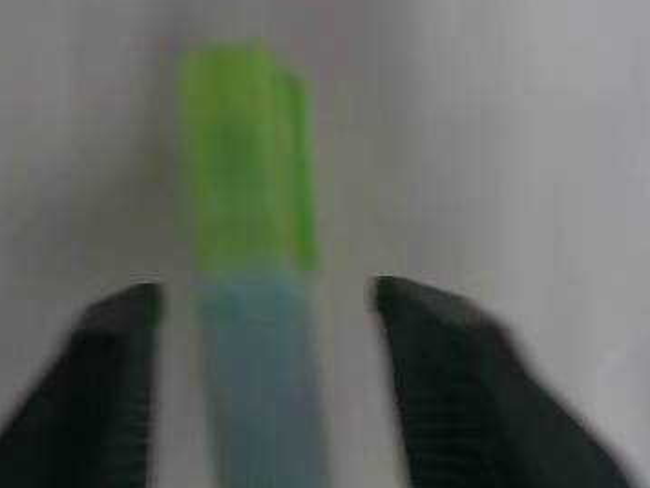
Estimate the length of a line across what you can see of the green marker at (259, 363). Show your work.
Real span: about 1.5 cm
Endpoints: (206, 368), (312, 359)
Span in the image = sqrt((312 - 206)^2 + (368 - 359)^2) = 106 px
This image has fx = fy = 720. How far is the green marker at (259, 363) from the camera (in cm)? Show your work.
Distance from the camera = focal length * real span / span in the image = 720 * 1.5 / 106 = 10.2 cm
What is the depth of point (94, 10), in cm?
13.7
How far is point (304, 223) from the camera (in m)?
0.11
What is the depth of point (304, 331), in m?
0.10
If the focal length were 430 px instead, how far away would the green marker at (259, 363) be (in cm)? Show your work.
Distance from the camera = focal length * real span / span in the image = 430 * 1.5 / 106 = 6.1 cm
